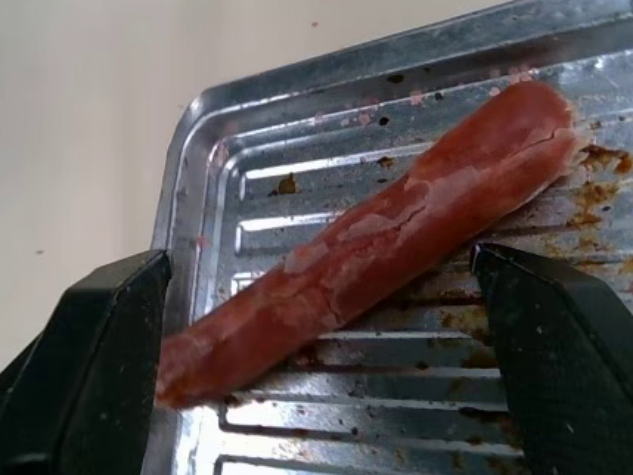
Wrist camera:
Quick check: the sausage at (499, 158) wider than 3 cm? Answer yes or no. no
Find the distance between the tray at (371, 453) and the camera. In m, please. 0.104 m
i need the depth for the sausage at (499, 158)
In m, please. 0.096 m
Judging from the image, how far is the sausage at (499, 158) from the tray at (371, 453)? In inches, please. 2.2 in
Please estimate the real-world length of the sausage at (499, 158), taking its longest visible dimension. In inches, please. 3.7 in
